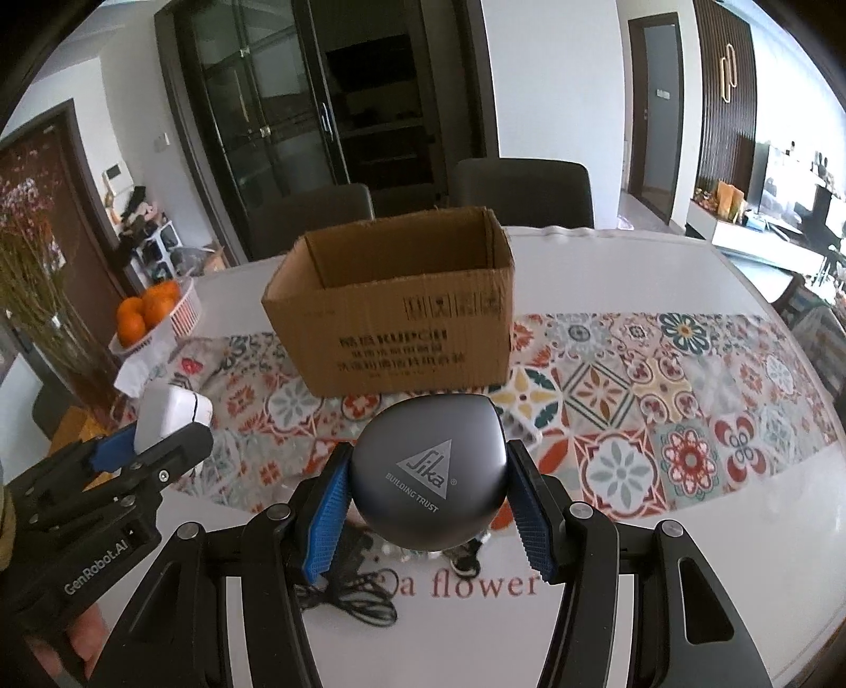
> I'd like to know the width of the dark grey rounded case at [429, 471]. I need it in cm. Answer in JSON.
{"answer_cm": 5.1}
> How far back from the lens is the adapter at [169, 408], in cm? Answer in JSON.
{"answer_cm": 11.5}
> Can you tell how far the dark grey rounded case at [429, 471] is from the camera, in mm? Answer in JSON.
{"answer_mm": 96}
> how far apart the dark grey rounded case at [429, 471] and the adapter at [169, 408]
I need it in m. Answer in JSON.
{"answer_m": 0.121}
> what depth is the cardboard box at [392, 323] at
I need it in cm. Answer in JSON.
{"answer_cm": 28.2}
